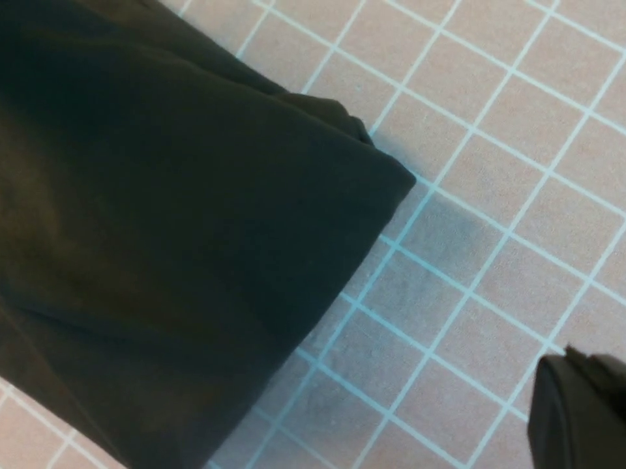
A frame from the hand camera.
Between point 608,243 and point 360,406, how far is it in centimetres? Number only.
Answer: 15.9
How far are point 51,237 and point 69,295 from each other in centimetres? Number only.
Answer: 3.3
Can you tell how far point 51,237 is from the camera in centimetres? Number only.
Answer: 32.4
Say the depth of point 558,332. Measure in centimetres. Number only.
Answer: 30.2
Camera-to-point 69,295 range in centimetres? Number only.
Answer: 31.6
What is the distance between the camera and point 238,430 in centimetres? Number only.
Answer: 33.3
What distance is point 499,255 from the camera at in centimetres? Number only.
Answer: 31.5
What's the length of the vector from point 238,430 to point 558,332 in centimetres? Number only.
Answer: 18.3
